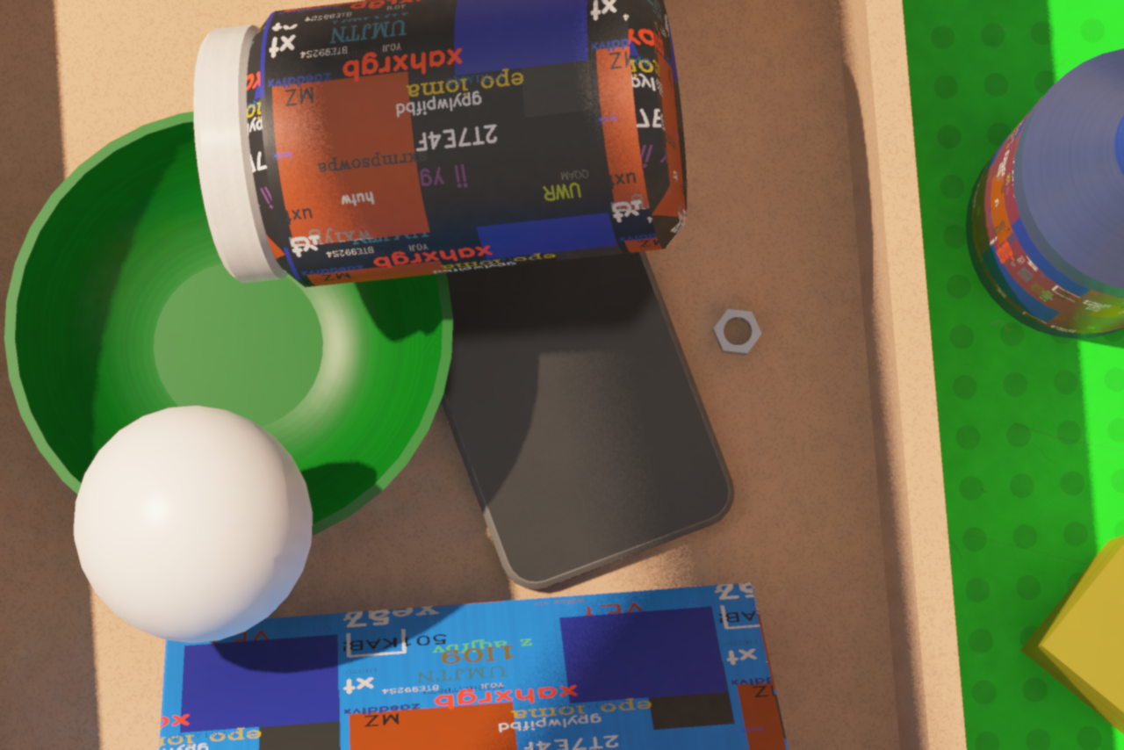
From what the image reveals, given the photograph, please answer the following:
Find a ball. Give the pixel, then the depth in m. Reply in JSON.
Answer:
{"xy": [193, 523], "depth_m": 1.010}

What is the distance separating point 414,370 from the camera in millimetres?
1105

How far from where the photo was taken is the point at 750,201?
44.87 inches

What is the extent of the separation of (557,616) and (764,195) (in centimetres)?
15.0

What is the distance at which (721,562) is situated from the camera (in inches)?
44.41

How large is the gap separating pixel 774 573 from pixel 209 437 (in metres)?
0.198

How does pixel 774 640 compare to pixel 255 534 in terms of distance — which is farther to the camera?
pixel 774 640

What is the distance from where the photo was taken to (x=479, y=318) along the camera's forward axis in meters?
1.126

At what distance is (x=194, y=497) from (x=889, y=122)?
0.755 feet

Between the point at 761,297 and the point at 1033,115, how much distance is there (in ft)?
0.448

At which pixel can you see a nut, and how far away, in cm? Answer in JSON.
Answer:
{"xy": [743, 317], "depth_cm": 112.9}

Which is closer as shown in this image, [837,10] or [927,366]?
[927,366]

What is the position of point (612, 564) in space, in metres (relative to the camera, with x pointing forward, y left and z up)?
(1.127, -0.015, -0.058)

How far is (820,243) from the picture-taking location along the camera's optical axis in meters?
1.139

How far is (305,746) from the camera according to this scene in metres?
1.038

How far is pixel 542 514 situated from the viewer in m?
1.120

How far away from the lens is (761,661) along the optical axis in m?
1.065

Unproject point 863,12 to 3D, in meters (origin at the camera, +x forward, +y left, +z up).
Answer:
(1.081, -0.088, 0.106)
